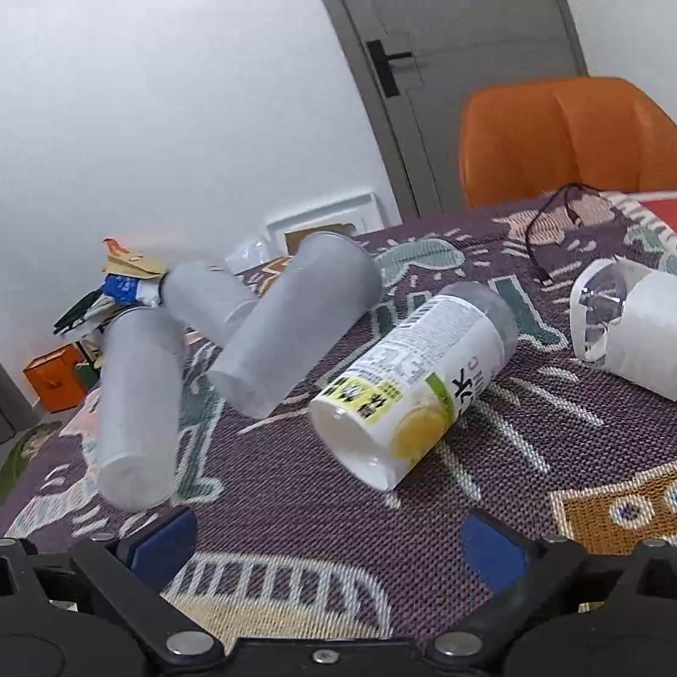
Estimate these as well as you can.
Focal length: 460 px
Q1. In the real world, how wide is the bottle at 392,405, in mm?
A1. 57

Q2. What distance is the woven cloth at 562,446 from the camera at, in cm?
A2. 21.5

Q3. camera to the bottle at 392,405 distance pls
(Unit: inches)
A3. 8.3

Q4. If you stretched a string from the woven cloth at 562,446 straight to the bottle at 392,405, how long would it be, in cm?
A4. 9.5

